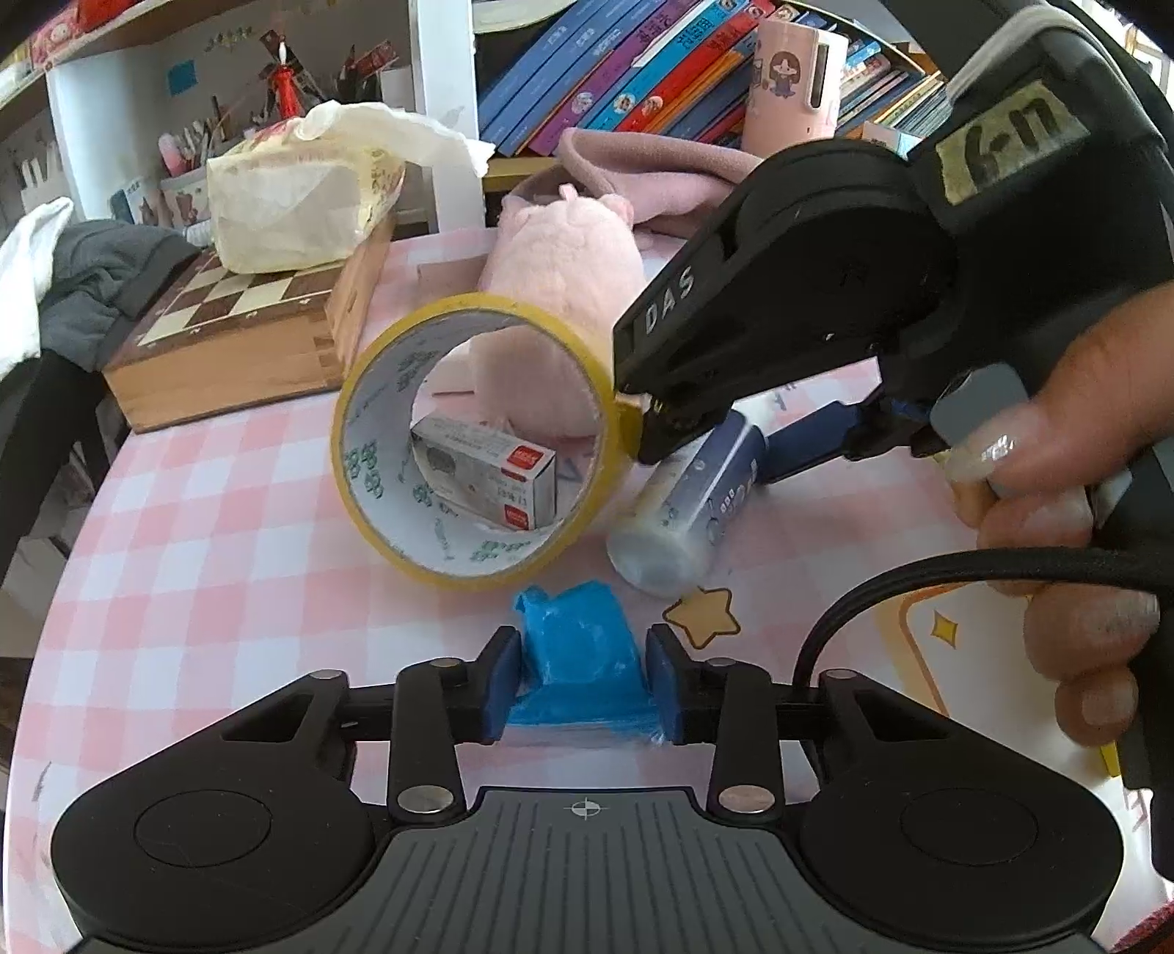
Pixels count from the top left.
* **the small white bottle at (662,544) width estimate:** 2.9 cm
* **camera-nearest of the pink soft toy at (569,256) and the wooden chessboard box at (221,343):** The pink soft toy
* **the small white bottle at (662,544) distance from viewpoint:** 15.9 cm
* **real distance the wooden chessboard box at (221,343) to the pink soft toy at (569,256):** 17.8 cm
